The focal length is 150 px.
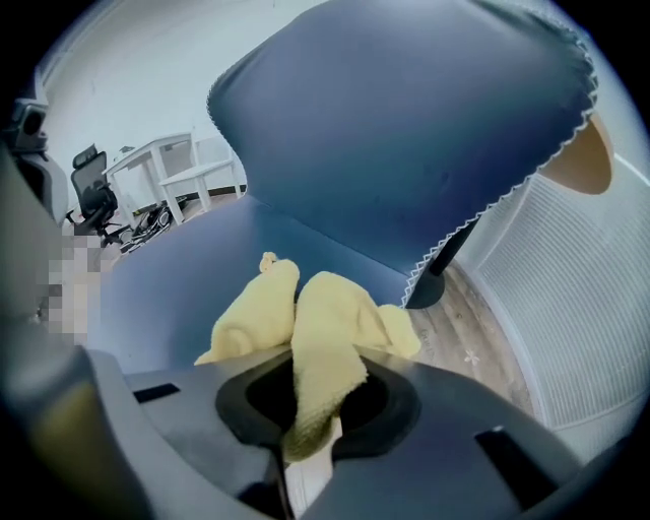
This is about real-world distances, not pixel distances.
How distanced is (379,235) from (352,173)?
66 mm

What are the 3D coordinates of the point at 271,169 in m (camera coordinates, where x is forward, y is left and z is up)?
(0.202, 0.080, 0.143)

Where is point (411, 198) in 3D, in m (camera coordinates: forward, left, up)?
(0.107, -0.070, 0.053)

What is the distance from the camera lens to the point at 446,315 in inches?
23.00

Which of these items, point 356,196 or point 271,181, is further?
point 271,181

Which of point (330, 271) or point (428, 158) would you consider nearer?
point (428, 158)

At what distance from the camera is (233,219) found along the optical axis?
24.4 centimetres

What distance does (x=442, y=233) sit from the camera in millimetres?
109

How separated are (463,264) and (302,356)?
118.6 cm

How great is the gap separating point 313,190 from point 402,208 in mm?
105

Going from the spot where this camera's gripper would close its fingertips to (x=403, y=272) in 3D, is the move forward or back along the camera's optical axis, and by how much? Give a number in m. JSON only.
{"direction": "forward", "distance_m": 0.048}

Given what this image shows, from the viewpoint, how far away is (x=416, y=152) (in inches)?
3.30

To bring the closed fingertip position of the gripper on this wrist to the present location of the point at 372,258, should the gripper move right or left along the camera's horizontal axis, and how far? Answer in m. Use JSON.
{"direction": "right", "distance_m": 0.062}

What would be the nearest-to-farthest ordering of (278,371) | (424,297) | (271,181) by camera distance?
(278,371), (271,181), (424,297)

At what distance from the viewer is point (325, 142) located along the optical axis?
12.8 cm

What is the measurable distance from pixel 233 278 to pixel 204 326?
0.061m

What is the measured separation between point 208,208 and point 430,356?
53.15 inches

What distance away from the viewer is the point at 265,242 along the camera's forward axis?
0.204 m

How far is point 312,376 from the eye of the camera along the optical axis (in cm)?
7.1

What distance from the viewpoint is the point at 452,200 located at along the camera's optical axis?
0.086 metres

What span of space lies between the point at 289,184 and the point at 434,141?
17.3 centimetres

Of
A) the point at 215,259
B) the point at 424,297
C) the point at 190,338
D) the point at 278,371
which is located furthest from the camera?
the point at 424,297

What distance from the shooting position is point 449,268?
2.647ft

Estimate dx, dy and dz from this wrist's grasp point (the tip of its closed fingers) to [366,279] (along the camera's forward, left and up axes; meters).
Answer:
(0.055, -0.052, 0.036)

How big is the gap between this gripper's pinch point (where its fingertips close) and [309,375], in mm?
35

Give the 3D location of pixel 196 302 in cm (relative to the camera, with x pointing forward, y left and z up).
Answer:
(13.8, 14.2, -4.2)

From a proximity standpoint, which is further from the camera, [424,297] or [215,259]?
[424,297]
